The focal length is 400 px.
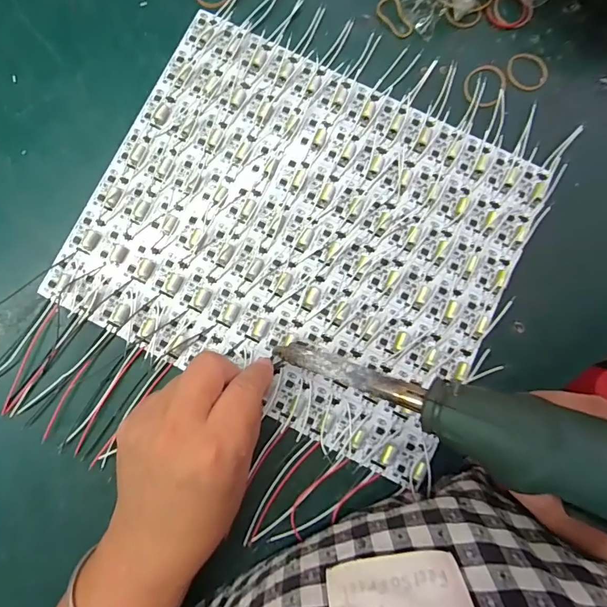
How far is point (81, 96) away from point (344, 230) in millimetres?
219

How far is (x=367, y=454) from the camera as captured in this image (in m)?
0.293

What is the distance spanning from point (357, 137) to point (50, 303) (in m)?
0.248

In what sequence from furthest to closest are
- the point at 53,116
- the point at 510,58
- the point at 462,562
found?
1. the point at 510,58
2. the point at 53,116
3. the point at 462,562

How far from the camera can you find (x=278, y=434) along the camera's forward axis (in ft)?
0.931

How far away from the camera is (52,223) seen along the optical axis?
26.6cm

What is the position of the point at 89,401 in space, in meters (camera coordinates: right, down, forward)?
(-0.146, 0.065, 0.271)

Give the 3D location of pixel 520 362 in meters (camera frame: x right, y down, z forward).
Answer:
(0.144, 0.036, 0.298)

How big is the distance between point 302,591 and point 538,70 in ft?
1.195

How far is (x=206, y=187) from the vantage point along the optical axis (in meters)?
0.275

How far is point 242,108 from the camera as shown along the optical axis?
27.8 centimetres

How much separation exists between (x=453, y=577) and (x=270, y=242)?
0.654 ft

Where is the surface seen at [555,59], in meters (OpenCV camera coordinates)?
(0.187, -0.184, 0.301)

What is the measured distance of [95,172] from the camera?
267mm

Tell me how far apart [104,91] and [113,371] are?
0.205 metres

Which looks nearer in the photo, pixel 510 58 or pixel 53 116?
pixel 53 116

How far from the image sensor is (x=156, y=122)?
269 mm

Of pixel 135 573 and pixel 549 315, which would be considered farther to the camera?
pixel 549 315

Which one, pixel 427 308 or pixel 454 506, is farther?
pixel 427 308

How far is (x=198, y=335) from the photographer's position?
0.277 meters

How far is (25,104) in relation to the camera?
0.852ft

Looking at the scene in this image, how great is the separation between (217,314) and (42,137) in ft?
0.604

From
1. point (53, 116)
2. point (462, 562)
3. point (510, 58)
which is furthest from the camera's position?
point (510, 58)
